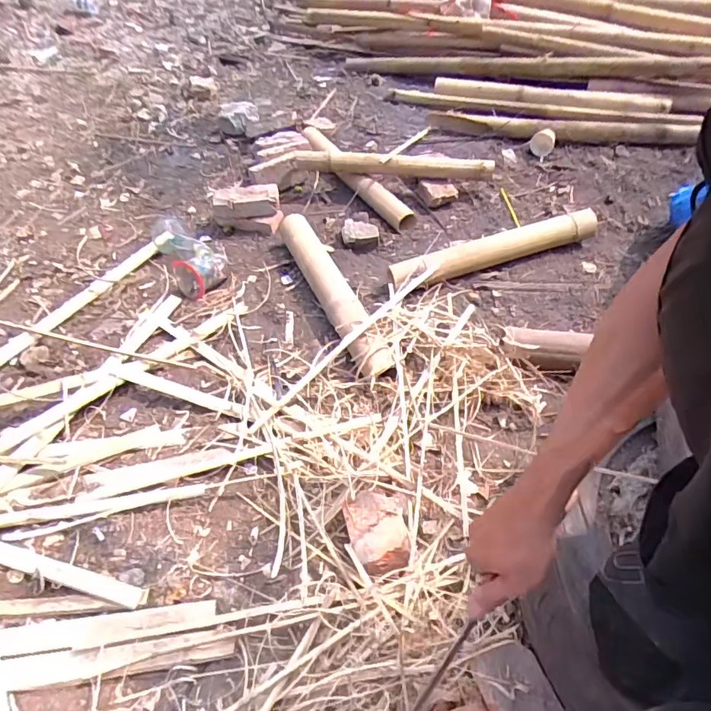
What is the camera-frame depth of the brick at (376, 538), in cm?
73.6
